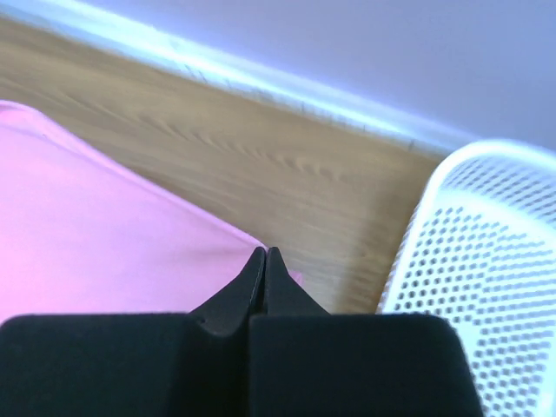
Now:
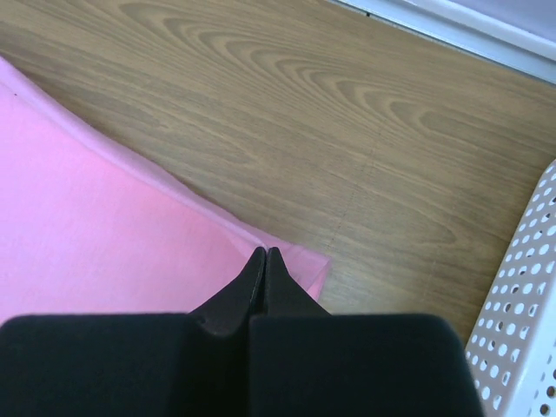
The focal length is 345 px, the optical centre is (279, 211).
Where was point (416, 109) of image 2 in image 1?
[336, 171]
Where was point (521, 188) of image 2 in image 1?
[405, 218]
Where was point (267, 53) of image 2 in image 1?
[237, 140]
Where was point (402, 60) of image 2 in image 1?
[325, 139]
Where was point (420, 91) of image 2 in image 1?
[338, 159]
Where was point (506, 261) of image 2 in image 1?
[394, 265]
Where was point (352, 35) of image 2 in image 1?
[292, 124]
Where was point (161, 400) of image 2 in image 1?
on the gripper
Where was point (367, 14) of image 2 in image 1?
[303, 111]
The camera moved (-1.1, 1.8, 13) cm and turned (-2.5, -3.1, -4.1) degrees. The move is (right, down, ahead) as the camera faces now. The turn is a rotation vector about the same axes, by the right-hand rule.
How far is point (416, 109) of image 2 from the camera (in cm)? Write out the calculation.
Match in image 1: (336, 171)
Lens distortion: small
Without the rotation = (336, 171) rotated by (2.5, 3.1, 4.1) degrees = (359, 160)
Parallax in x = 359 - 416 = -57 px
Pixels from centre = 359 - 279 = 80 px
Depth = (focal length × move right - pixels from centre × move ahead) / parallax = (345 × (-1.1) - 80 × 13) / (-57) = (-379.5 - 1040) / (-57) = -1419.5 / (-57) = 24.9 cm
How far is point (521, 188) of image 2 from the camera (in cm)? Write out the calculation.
Match in image 1: (405, 218)
Lens distortion: small
Without the rotation = (405, 218) rotated by (2.5, 3.1, 4.1) degrees = (426, 213)
Parallax in x = 426 - 521 = -95 px
Pixels from centre = 426 - 279 = 147 px
Depth = (focal length × move right - pixels from centre × move ahead) / parallax = (345 × (-1.1) - 147 × 13) / (-95) = (-379.5 - 1911) / (-95) = -2290.5 / (-95) = 24.1 cm
